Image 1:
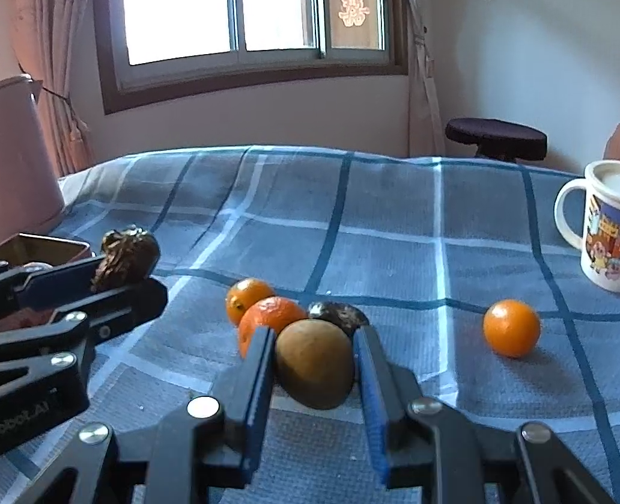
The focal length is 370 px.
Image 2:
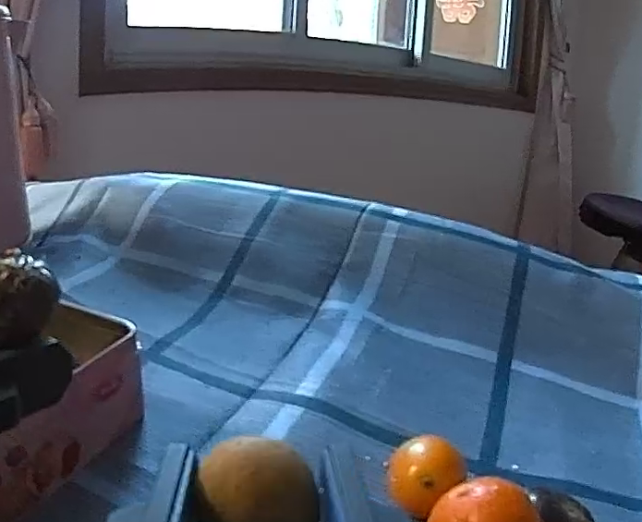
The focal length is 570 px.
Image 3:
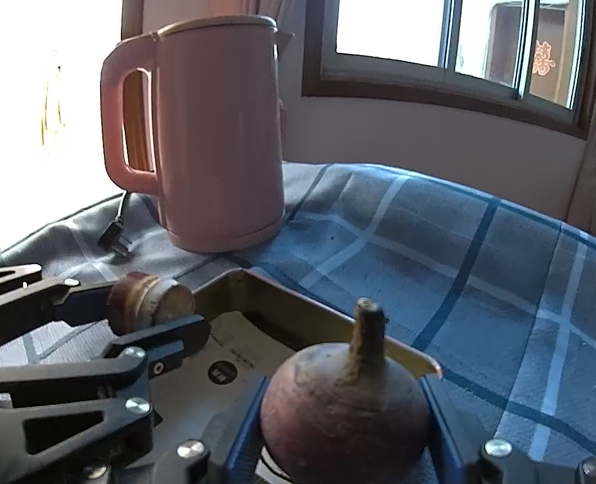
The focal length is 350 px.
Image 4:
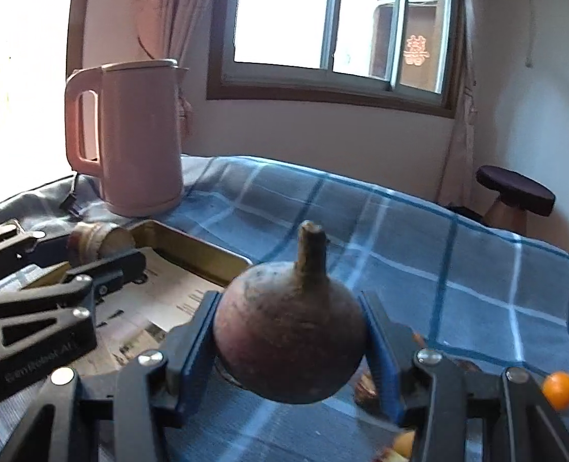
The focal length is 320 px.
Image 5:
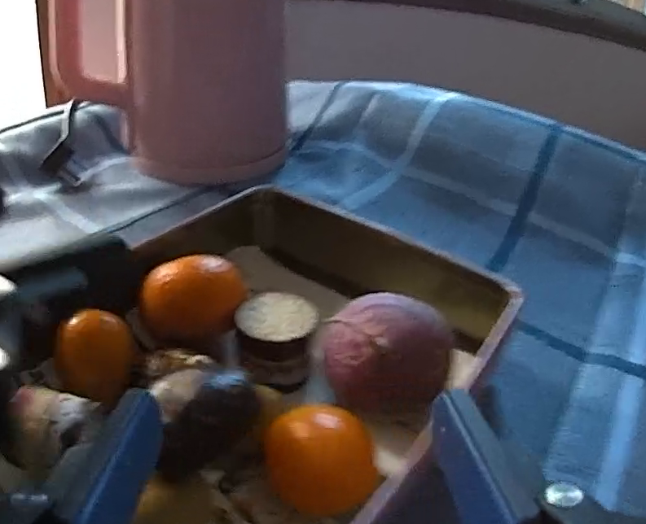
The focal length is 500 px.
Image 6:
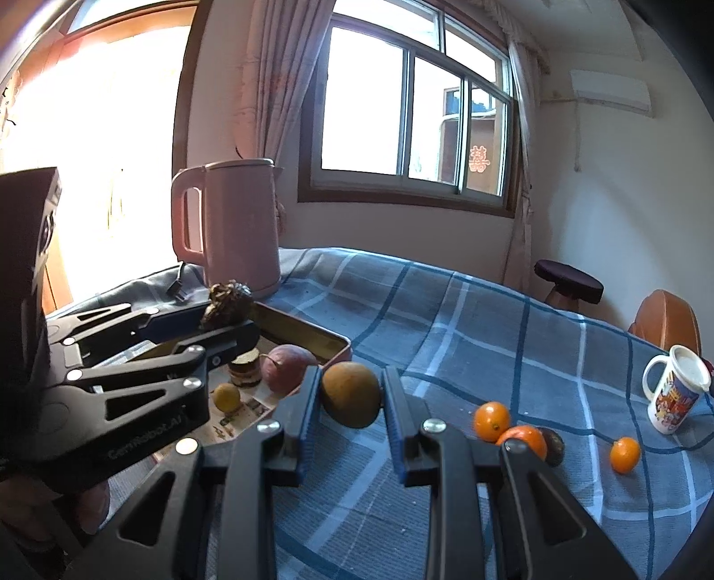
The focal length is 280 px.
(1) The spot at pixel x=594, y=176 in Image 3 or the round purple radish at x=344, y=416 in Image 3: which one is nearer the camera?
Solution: The round purple radish at x=344, y=416 in Image 3.
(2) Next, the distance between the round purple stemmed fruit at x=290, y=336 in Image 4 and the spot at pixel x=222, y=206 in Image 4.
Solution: Approx. 401 mm.
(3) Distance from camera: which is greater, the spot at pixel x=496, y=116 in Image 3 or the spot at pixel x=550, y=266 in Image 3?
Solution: The spot at pixel x=496, y=116 in Image 3.
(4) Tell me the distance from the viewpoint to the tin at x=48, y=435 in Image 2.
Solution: Approx. 206 mm.
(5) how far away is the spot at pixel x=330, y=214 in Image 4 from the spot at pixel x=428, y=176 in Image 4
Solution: Approx. 2058 mm.
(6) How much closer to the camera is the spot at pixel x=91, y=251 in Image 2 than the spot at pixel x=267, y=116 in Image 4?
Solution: 849 mm.
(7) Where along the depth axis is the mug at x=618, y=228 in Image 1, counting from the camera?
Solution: Approx. 222 mm.
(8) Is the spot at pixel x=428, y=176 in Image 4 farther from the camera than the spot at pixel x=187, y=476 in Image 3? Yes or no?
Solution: Yes.
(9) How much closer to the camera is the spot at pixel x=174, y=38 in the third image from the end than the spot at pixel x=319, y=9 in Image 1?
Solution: 751 mm.
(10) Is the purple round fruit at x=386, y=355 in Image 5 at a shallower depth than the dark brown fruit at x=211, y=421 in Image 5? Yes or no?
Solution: No.
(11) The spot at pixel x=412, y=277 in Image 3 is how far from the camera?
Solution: Approx. 291 mm.
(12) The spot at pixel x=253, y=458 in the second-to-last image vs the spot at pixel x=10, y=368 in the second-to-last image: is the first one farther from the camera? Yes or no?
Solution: Yes.
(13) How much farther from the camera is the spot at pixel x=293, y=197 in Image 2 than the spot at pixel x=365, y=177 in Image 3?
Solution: 93 mm.
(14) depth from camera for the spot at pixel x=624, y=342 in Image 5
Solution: Approx. 242 mm.
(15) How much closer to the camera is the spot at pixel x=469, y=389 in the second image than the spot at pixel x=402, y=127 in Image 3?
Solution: 871 mm.
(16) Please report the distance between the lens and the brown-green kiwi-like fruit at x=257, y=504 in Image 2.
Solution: Approx. 97 mm.
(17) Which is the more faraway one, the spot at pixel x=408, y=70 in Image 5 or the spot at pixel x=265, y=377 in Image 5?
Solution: The spot at pixel x=408, y=70 in Image 5.
